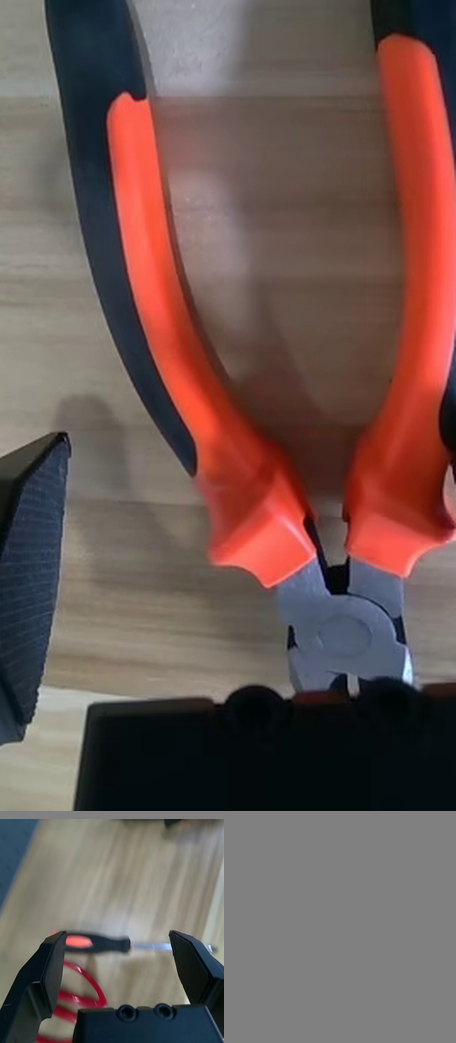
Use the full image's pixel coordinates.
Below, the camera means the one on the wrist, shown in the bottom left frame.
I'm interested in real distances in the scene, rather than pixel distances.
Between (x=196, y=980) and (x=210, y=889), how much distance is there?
0.156 metres

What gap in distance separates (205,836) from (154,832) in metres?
0.062

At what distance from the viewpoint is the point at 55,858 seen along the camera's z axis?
0.246m

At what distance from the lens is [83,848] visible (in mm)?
244

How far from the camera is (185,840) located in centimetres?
22.5

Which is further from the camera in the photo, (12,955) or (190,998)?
(12,955)

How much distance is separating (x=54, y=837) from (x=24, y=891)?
8.6cm

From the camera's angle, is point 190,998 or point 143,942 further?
point 143,942

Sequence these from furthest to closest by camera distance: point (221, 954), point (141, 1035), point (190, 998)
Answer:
point (221, 954)
point (190, 998)
point (141, 1035)

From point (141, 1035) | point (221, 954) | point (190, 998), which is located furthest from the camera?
point (221, 954)

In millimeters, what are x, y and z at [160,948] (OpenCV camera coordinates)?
(54, 20, 206)

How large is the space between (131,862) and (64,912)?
105 mm

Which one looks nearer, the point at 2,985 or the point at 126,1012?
the point at 126,1012

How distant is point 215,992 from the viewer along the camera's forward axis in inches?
3.25

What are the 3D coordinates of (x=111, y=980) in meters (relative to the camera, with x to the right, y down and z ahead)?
(-0.001, 0.056, 0.208)

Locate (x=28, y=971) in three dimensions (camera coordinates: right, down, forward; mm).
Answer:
(-38, 18, 83)

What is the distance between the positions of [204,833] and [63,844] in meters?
0.181

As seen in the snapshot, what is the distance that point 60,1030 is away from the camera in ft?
0.675

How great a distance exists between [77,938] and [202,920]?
0.144 metres

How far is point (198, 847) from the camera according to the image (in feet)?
0.727

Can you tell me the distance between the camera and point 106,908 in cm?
22.4

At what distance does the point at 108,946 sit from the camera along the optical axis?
0.703 feet

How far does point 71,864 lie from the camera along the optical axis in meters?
0.242
